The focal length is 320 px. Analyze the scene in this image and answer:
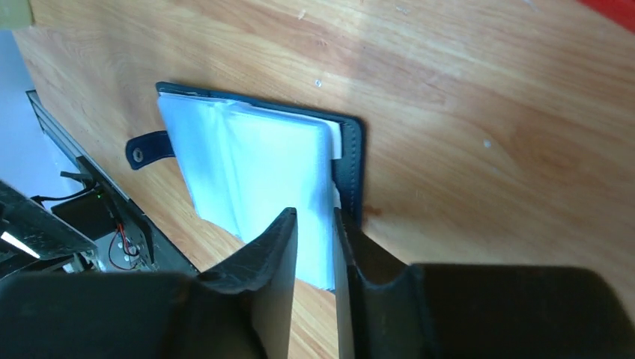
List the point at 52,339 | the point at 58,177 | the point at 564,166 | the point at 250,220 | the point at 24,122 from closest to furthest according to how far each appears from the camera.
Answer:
1. the point at 52,339
2. the point at 564,166
3. the point at 250,220
4. the point at 24,122
5. the point at 58,177

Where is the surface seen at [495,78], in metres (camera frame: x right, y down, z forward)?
(0.052, -0.028, 0.091)

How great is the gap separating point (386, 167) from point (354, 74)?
1.50 inches

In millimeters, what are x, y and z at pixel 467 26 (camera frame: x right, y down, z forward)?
(43, -43, 90)

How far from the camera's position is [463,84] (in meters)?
0.097

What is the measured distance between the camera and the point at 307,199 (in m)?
0.153

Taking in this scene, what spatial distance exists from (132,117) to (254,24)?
19.9 cm

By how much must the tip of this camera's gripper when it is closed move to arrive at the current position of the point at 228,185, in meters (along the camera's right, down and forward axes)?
(-0.045, -0.013, 0.043)

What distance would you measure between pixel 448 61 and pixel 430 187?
0.045 meters

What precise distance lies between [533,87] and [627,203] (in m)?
0.038

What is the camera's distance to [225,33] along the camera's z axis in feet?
0.521

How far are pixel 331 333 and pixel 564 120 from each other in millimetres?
181

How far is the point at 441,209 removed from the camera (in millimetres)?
120

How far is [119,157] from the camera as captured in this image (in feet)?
1.187

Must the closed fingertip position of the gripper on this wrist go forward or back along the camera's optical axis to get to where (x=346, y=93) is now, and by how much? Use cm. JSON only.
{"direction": "back", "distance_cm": 2.2}

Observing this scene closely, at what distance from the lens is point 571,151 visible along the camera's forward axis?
0.282ft

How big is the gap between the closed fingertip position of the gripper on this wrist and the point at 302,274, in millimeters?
48

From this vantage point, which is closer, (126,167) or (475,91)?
(475,91)

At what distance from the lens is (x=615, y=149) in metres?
0.080

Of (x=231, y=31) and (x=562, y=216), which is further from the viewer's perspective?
(x=231, y=31)

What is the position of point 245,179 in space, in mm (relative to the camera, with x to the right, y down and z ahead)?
(-38, 1, 177)

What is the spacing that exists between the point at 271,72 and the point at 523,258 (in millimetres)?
125

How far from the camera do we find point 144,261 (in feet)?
1.513

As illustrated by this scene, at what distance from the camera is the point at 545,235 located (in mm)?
99

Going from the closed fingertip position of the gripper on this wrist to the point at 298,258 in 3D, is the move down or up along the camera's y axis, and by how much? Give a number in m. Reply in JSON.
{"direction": "down", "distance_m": 0.026}

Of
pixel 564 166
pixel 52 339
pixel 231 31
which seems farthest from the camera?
pixel 231 31

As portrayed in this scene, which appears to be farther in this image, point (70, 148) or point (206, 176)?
point (70, 148)
